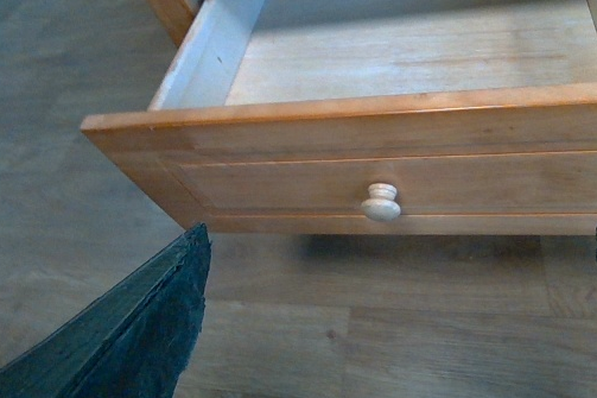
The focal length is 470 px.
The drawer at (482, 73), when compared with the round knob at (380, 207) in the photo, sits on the right.
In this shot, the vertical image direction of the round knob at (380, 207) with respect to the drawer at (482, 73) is down.
